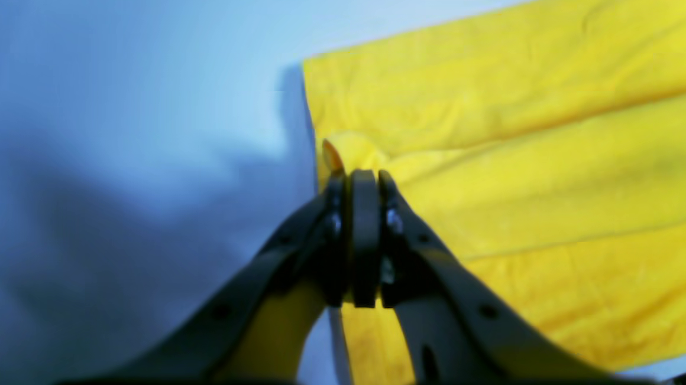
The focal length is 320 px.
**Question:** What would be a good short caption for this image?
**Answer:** Gripper handling a yellow cloth

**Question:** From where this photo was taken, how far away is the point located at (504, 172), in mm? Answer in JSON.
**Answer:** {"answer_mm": 165}

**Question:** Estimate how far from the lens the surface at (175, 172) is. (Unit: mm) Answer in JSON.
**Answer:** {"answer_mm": 228}

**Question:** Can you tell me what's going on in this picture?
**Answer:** A dark gripper is at the edge of a creased yellow cloth, part of which is folded over, on a pale bluish surface.

